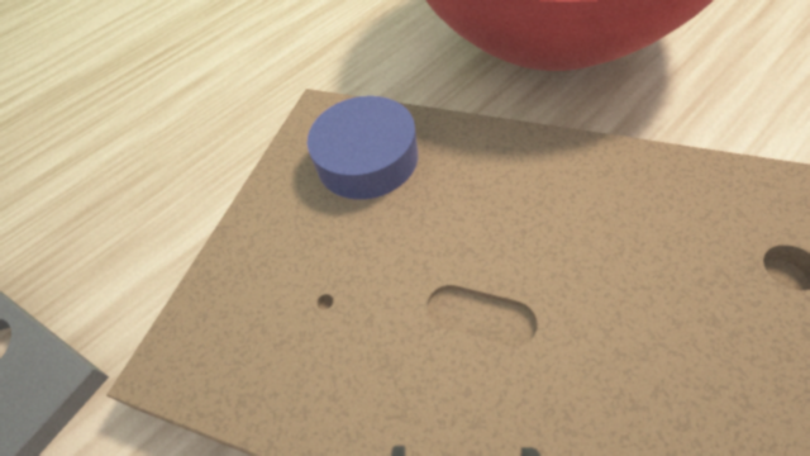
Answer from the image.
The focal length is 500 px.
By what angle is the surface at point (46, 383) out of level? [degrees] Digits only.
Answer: 0
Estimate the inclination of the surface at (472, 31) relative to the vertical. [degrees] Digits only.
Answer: 28
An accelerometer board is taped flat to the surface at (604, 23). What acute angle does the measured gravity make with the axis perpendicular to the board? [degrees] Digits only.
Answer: 76
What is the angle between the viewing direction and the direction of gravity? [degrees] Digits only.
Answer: 35
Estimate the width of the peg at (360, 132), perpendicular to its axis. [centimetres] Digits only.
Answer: 4
